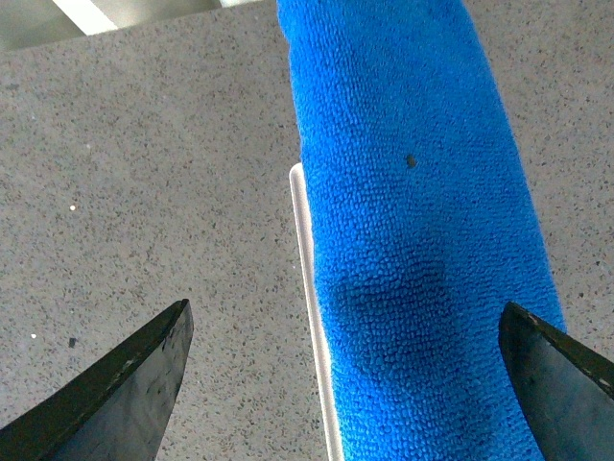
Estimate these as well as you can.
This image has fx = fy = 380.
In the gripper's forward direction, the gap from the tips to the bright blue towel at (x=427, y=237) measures 0.028 m.
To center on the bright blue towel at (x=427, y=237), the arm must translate right.
